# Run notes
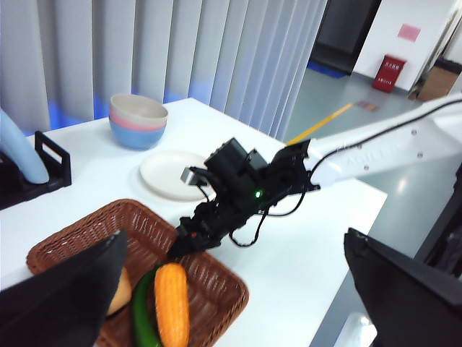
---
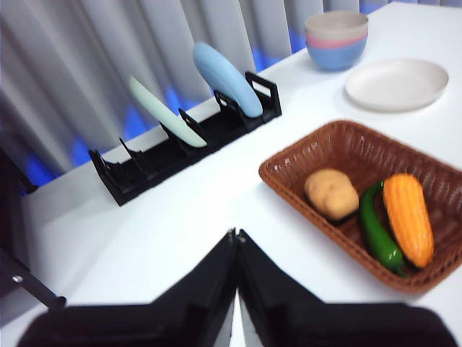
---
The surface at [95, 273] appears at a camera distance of 0.531 meters.
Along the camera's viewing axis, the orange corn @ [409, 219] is 0.398 meters out.
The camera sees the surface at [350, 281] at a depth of 0.419 meters.
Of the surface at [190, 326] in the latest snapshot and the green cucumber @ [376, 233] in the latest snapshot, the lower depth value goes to the surface at [190, 326] in the latest snapshot.
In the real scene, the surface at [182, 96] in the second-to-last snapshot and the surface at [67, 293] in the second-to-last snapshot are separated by 1.229 meters, point to point.
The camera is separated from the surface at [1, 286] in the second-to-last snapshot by 0.491 meters.
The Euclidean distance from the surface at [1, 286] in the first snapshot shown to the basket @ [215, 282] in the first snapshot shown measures 0.322 meters.
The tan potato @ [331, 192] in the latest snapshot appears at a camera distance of 0.443 meters.
